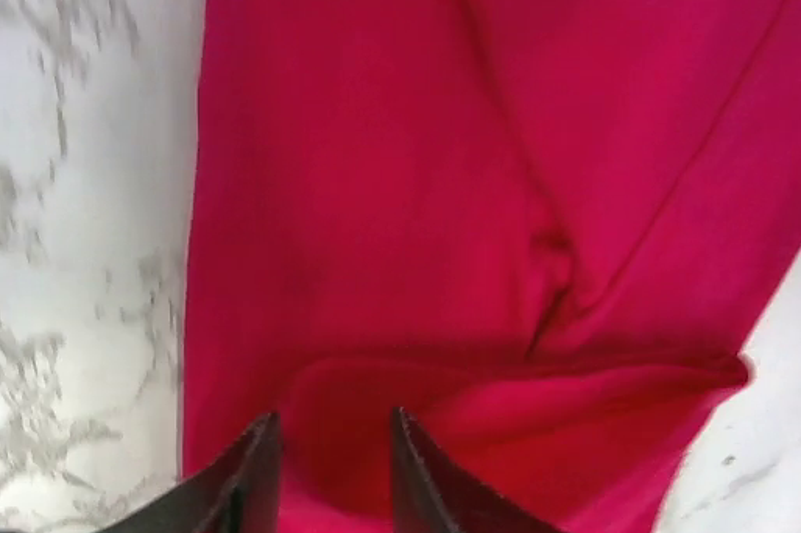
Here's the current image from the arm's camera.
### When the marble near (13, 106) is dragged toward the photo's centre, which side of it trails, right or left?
left

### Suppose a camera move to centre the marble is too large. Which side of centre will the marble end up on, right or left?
right

